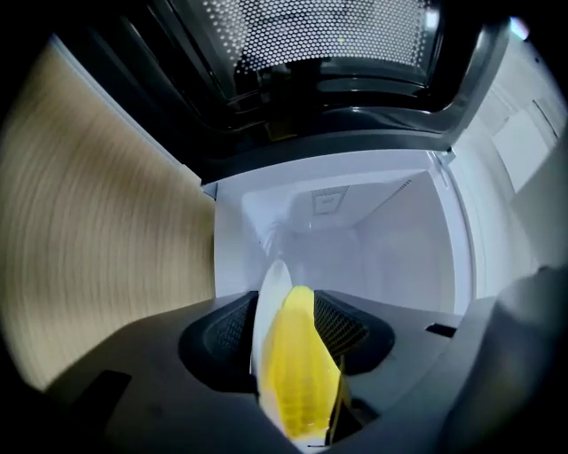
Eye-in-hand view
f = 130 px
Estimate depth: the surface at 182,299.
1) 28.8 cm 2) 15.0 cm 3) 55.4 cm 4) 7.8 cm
4) 7.8 cm

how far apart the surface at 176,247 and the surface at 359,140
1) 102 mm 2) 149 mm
2) 149 mm

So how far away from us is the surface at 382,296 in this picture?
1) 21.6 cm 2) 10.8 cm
1) 21.6 cm

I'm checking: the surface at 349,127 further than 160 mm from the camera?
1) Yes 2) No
2) No

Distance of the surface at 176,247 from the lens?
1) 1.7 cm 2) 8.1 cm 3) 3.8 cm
2) 8.1 cm

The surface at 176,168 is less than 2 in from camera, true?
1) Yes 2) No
2) No

